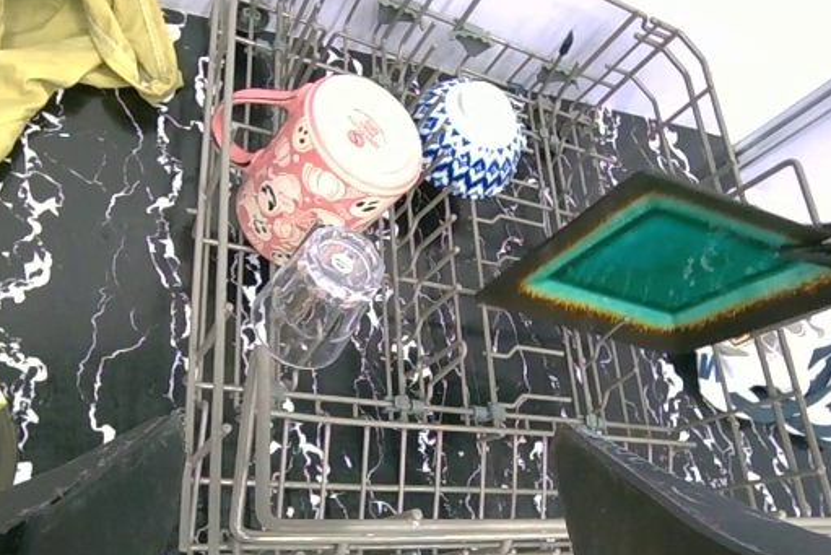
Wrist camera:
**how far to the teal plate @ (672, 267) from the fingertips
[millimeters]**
365mm

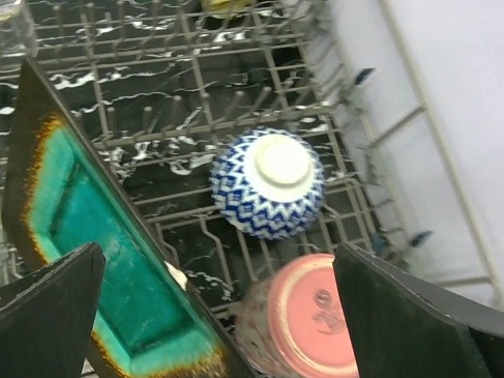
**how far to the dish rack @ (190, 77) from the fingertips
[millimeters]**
381mm

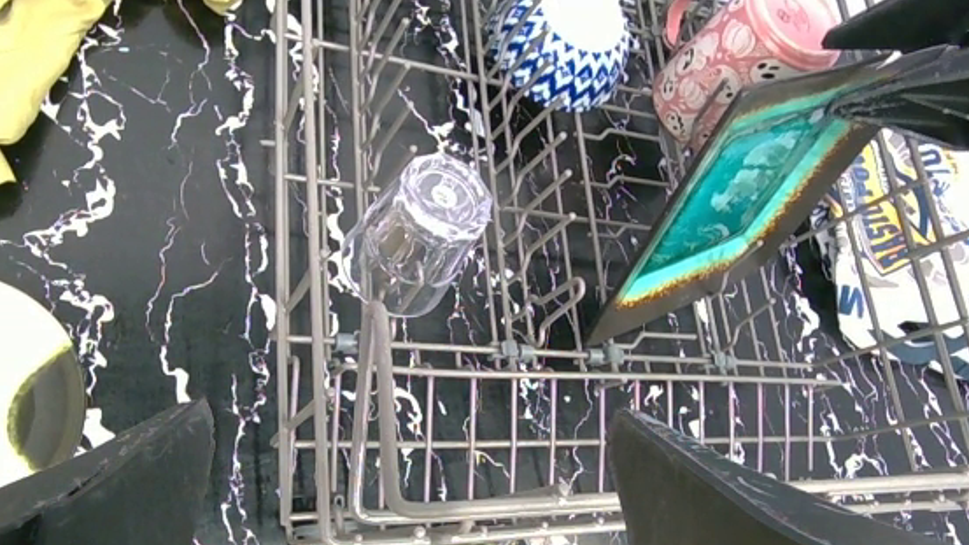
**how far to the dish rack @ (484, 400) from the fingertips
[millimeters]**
341mm

